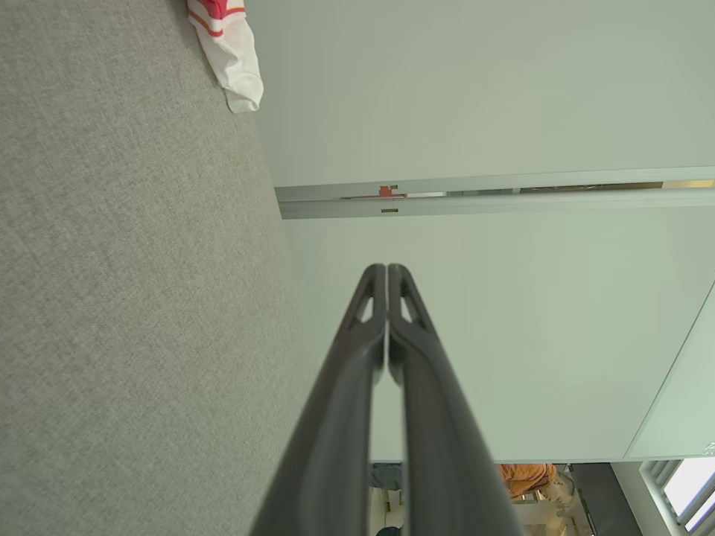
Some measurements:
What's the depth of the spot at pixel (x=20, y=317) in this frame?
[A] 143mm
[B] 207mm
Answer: A
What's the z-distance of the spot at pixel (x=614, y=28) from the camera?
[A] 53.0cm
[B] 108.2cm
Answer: A
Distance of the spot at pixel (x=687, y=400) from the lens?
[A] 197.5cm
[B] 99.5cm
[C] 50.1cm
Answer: B
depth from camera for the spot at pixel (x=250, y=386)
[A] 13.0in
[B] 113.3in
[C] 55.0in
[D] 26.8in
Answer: A
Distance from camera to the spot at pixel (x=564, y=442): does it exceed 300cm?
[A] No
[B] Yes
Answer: A
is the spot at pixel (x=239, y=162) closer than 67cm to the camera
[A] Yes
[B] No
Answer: A
